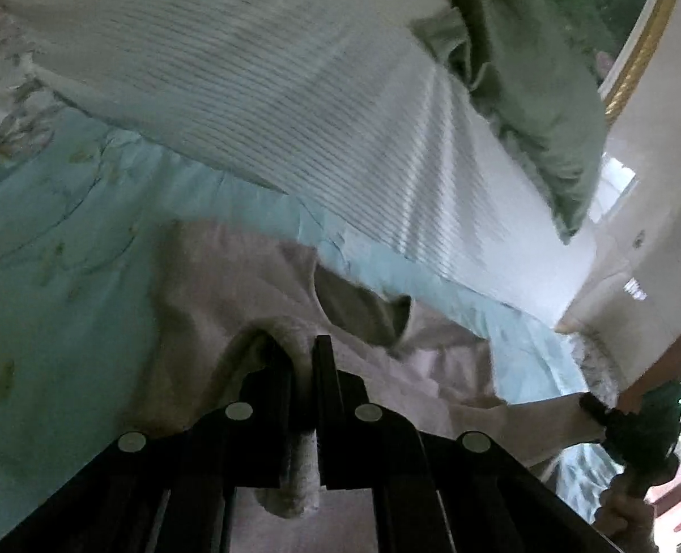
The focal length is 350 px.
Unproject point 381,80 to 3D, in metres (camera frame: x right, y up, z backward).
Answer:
(0.054, 0.233, -0.371)

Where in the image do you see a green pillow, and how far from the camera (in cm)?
[526, 60], 38.4 cm

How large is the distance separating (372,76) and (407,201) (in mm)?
196

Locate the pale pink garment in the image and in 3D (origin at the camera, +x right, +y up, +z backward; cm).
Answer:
[225, 292], at (-10.2, -1.5, -30.1)

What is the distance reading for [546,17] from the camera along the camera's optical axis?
1.142 feet

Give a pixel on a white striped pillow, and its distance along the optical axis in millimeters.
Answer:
(225, 60), 316 millimeters

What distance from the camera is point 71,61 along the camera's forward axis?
0.867 ft

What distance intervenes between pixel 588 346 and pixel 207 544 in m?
2.287

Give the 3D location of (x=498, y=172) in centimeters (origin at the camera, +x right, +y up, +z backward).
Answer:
(27.6, 17.2, -54.2)

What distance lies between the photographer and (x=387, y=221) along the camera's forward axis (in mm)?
522

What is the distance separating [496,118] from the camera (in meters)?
0.484

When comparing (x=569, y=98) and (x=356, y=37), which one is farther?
(x=569, y=98)

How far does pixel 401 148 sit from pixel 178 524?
0.465 m

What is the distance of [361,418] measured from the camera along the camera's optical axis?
80 mm

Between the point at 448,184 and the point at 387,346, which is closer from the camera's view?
the point at 387,346

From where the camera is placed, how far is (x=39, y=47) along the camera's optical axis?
0.772 feet

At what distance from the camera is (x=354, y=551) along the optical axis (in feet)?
0.702

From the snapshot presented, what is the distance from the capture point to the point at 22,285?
0.616 feet

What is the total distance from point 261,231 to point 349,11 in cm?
27.8

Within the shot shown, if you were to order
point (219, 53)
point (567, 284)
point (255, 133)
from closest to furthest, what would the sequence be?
1. point (219, 53)
2. point (255, 133)
3. point (567, 284)
